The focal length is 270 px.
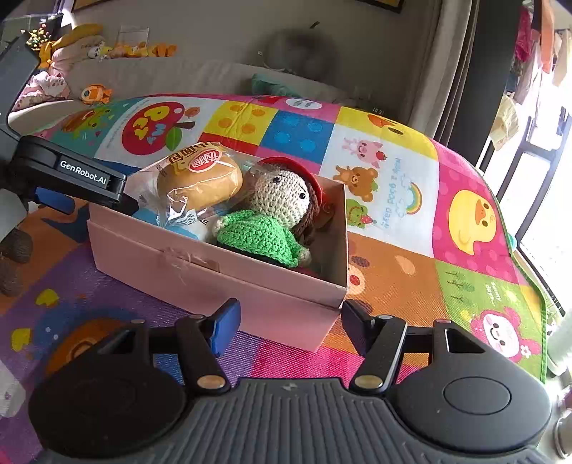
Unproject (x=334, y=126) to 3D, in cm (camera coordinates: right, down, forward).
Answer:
(7.2, -19.1, 41.2)

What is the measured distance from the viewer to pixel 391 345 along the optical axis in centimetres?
7.3

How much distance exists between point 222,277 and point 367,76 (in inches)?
47.69

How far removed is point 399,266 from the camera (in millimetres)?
316

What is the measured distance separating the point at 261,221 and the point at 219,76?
3.503 feet

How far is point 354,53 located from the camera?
0.97 meters

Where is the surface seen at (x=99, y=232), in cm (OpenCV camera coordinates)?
(-14.3, -0.6, 16.2)

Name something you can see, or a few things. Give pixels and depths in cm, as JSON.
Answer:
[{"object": "colourful play mat", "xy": [393, 200], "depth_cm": 38.1}, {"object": "beige sofa", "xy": [179, 75], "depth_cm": 98.1}, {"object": "pink cardboard box", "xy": [229, 271], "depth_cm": 15.8}, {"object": "wrapped bun", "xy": [200, 178], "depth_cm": 17.9}]

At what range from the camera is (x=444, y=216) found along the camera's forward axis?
0.38 m

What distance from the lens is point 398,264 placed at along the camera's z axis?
1.049 feet

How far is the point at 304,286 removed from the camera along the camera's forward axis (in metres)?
0.15

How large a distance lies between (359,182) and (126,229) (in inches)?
12.68

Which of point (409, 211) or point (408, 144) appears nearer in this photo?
point (409, 211)

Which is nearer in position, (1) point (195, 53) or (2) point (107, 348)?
(2) point (107, 348)

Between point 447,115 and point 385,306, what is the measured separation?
2.297 ft

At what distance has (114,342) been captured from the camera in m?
0.07

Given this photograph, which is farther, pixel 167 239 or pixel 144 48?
pixel 144 48

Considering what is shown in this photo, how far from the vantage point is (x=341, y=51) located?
97.7 centimetres
